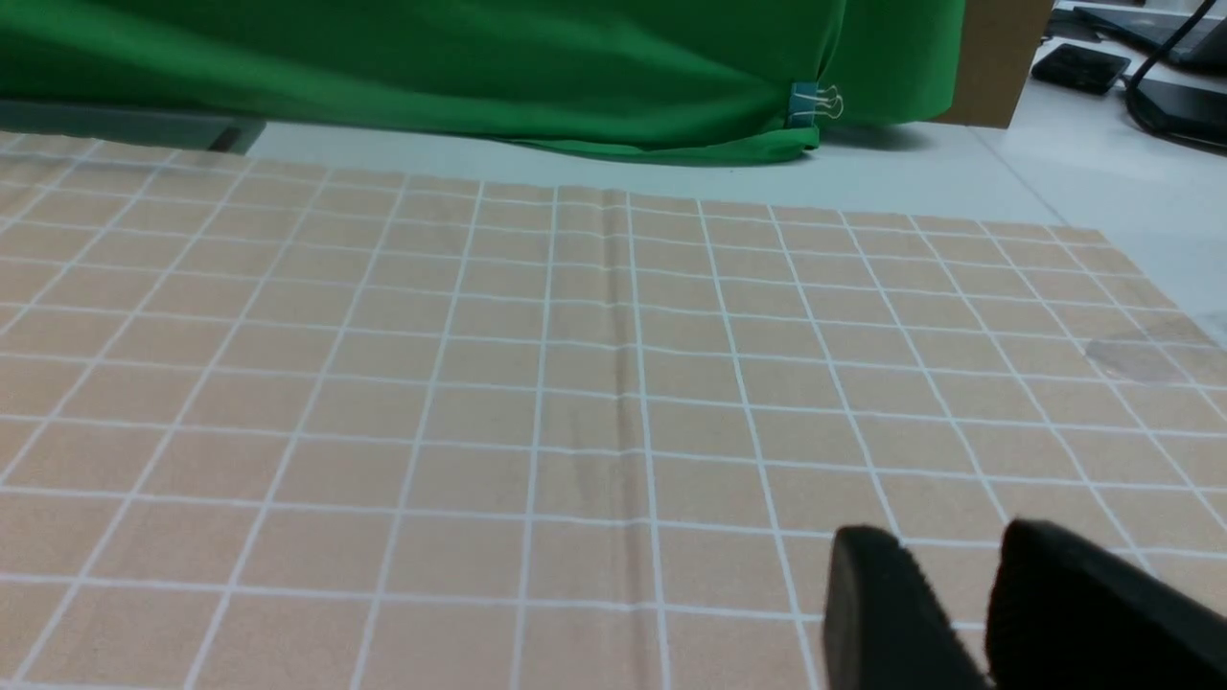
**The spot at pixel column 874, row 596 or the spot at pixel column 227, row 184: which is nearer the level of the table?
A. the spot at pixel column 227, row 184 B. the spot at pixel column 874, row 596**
A.

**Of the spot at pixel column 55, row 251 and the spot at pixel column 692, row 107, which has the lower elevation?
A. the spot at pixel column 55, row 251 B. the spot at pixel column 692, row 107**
A.

